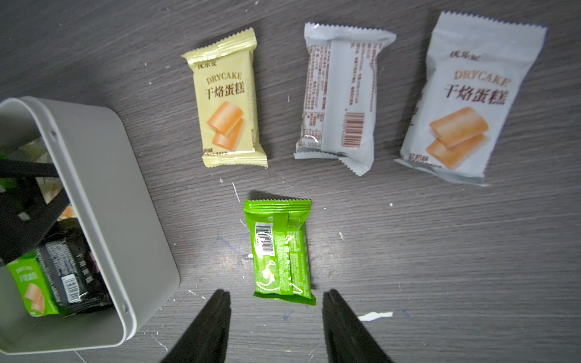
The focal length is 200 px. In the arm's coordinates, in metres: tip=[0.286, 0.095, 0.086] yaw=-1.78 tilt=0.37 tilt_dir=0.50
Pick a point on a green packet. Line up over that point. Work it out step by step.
Green packet: at (275, 218)
Spot straight below the gripper: (305, 236)
Gap right in the image ≈ -0.025 m
Gap up in the image ≈ 0.010 m
Image right, in the arm's axes = (cos(yaw), sin(yaw)) = (cos(-1.78), sin(-1.78)) = (-0.208, -0.978)
Image up, in the arm's axes = (-sin(yaw), cos(yaw)) = (0.978, -0.208)
Move = gap right × image right + gap up × image up = -0.025 × (-0.208, -0.978) + 0.010 × (0.978, -0.208) = (0.015, 0.022) m
Goal = tip + move = (0.286, 0.095) + (0.015, 0.022) = (0.301, 0.117) m
Length of the move = √(0.015² + 0.022²) = 0.027 m
Lined up before moving (within 0.02 m)? 0.027 ≥ 0.02, so no
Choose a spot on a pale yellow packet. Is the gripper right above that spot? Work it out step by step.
Pale yellow packet: at (221, 63)
Spot straight below the gripper: (305, 236)
Gap right in the image ≈ -0.062 m
Gap up in the image ≈ 0.118 m
Image right, in the arm's axes = (cos(yaw), sin(yaw)) = (cos(-1.78), sin(-1.78)) = (-0.208, -0.978)
Image up, in the arm's axes = (-sin(yaw), cos(yaw)) = (0.978, -0.208)
Move = gap right × image right + gap up × image up = -0.062 × (-0.208, -0.978) + 0.118 × (0.978, -0.208) = (0.128, 0.036) m
Goal = tip + move = (0.286, 0.095) + (0.128, 0.036) = (0.414, 0.131) m
Length of the move = √(0.128² + 0.036²) = 0.133 m
Lined up (within 0.02 m)? 0.133 ≥ 0.02, so no
